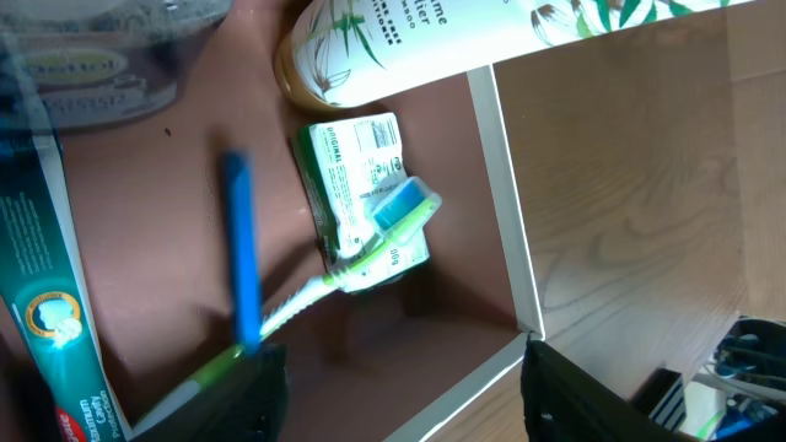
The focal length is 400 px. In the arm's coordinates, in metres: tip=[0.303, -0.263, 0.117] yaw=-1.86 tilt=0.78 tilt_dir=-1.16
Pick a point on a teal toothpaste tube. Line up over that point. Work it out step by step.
Teal toothpaste tube: at (42, 276)
Where the gripper would land: (242, 294)
Offset right in the image ≈ -0.071 m
Offset up in the image ≈ 0.014 m
Image right, in the arm's axes = (cos(yaw), sin(yaw)) = (cos(-1.86), sin(-1.86)) = (-0.285, -0.958)
Image up, in the arm's axes = (-sin(yaw), cos(yaw)) = (0.958, -0.285)
Move = offset right · image right + offset up · image up = -0.071 · (-0.285, -0.958) + 0.014 · (0.958, -0.285) = (0.034, 0.064) m
Goal = tip + move = (0.303, -0.263) + (0.034, 0.064) = (0.337, -0.199) m
Length of the move = √(0.034² + 0.064²) = 0.072 m
Already lined up (within 0.02 m)? 0.072 ≥ 0.02, so no
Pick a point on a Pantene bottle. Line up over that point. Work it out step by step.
Pantene bottle: at (366, 48)
Where the gripper would land: (242, 294)
Offset right in the image ≈ 0.020 m
Offset up in the image ≈ 0.097 m
Image right, in the arm's axes = (cos(yaw), sin(yaw)) = (cos(-1.86), sin(-1.86)) = (-0.285, -0.958)
Image up, in the arm's axes = (-sin(yaw), cos(yaw)) = (0.958, -0.285)
Move = offset right · image right + offset up · image up = 0.020 · (-0.285, -0.958) + 0.097 · (0.958, -0.285) = (0.087, -0.047) m
Goal = tip + move = (0.303, -0.263) + (0.087, -0.047) = (0.390, -0.310) m
Length of the move = √(0.087² + (-0.047)²) = 0.099 m
Already lined up (within 0.02 m)? 0.099 ≥ 0.02, so no
